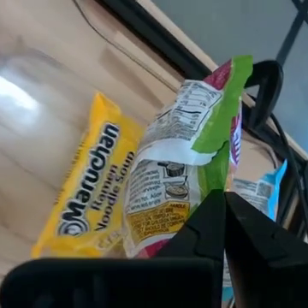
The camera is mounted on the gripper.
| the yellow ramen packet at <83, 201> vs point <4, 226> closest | yellow ramen packet at <83, 201> |
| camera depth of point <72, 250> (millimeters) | 220 |
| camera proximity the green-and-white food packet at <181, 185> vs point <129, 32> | green-and-white food packet at <181, 185> |
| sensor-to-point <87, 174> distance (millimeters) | 221 |
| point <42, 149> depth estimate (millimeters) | 266 |
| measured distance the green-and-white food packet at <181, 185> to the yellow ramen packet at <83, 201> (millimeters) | 123 |
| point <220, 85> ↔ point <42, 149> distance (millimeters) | 189 |
